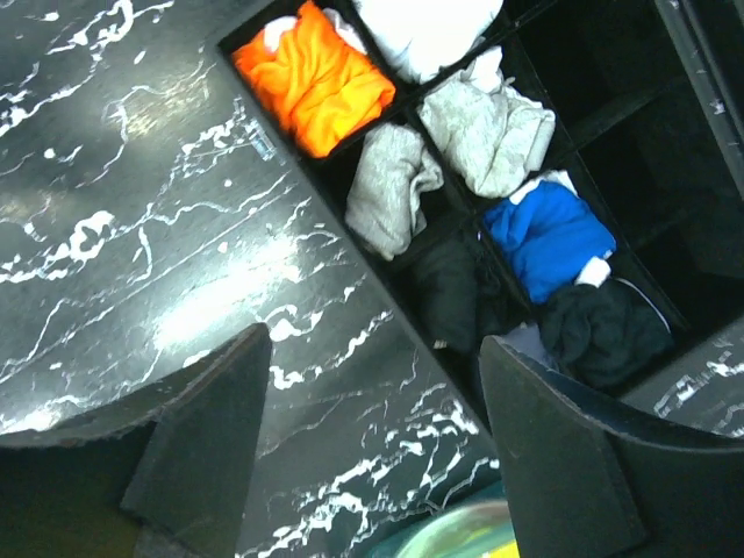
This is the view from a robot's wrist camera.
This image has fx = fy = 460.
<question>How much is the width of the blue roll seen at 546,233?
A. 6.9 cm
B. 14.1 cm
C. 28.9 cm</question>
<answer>A. 6.9 cm</answer>
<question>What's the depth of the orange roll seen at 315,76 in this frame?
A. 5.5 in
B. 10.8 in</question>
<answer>B. 10.8 in</answer>
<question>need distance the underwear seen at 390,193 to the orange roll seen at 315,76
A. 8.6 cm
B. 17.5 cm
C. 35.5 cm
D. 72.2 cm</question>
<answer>A. 8.6 cm</answer>
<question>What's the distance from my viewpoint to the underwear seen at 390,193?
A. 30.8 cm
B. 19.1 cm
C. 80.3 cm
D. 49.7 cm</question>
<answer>A. 30.8 cm</answer>
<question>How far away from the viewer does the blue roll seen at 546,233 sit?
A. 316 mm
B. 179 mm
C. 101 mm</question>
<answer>A. 316 mm</answer>
